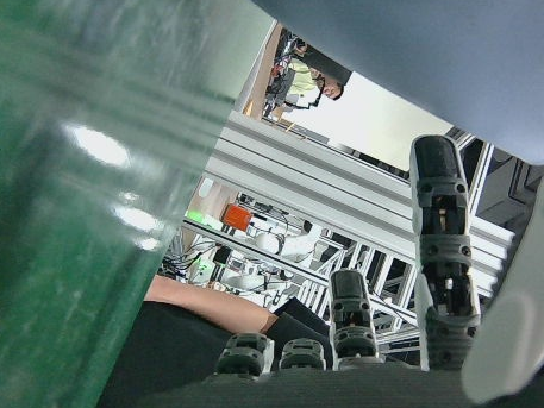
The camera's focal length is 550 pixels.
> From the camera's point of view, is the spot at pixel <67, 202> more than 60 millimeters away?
yes
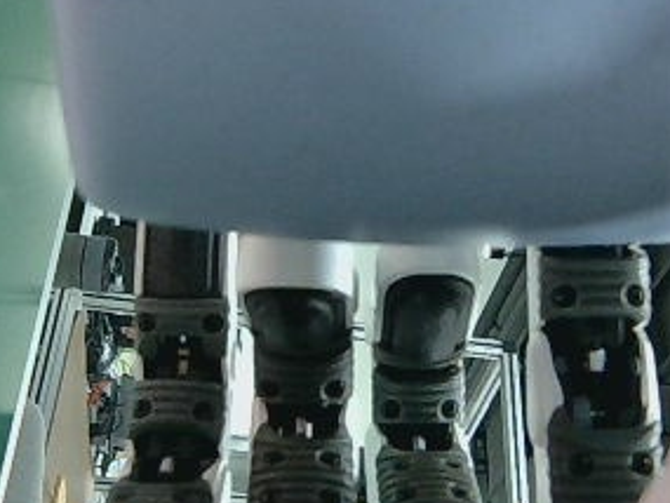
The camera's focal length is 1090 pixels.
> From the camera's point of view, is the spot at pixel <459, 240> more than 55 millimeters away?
yes
